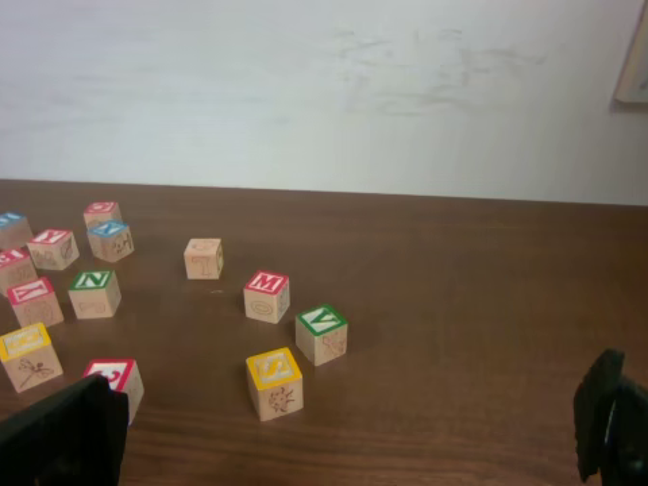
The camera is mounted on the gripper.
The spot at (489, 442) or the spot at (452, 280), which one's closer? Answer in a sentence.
From the camera's viewpoint, the closer of the spot at (452, 280) and the spot at (489, 442) is the spot at (489, 442).
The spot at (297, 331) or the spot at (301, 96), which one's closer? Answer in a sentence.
From the camera's viewpoint, the closer of the spot at (301, 96) and the spot at (297, 331) is the spot at (297, 331).
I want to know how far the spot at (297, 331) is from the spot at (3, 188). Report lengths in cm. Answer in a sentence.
The distance of the spot at (297, 331) from the spot at (3, 188) is about 53.5 cm.
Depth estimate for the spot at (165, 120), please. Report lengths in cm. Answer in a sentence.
The spot at (165, 120) sits 59.2 cm from the camera.
